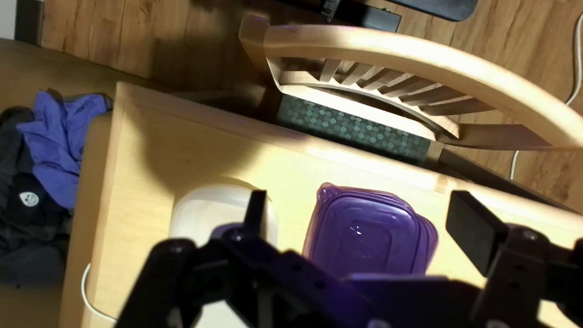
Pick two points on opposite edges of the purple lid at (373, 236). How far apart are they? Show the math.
Real size: about 20.8 cm
Opposite edges: (309, 226), (436, 246)
Apparent size = sqrt((436 - 309)^2 + (246 - 226)^2) = 129 px
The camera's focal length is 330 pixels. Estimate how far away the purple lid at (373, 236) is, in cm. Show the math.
Distance from the camera = focal length * real size / apparent size = 330 * 20.8 / 129 = 53.2 cm
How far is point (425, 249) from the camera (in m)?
0.533
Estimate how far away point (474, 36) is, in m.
1.182
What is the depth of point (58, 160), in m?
0.699
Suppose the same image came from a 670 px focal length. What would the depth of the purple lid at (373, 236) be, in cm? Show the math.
Distance from the camera = focal length * real size / apparent size = 670 * 20.8 / 129 = 108.0 cm
